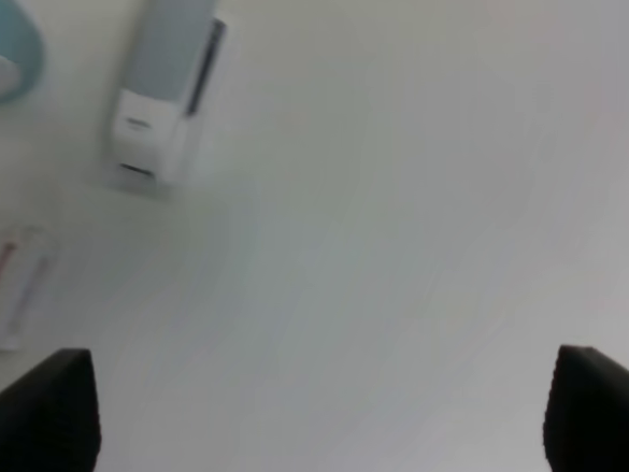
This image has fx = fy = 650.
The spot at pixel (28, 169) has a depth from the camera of 17.3 inches.
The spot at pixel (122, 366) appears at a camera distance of 16.2 inches.
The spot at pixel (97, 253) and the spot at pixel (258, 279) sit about 4.3 inches from each other.
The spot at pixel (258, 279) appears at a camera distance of 16.9 inches.
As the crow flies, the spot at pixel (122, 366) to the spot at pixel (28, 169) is 5.9 inches.
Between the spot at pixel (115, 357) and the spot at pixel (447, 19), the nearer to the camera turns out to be the spot at pixel (115, 357).
